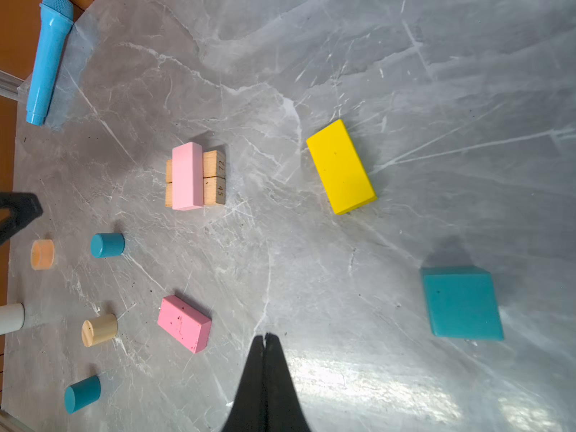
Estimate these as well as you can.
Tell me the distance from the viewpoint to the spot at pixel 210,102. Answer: 26.0cm
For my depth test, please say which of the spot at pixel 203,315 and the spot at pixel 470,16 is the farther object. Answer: the spot at pixel 203,315
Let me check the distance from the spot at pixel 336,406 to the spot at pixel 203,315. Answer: 13.9cm
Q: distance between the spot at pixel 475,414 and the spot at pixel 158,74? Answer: 42.6cm
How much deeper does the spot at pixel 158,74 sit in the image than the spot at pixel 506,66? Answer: 14.5cm
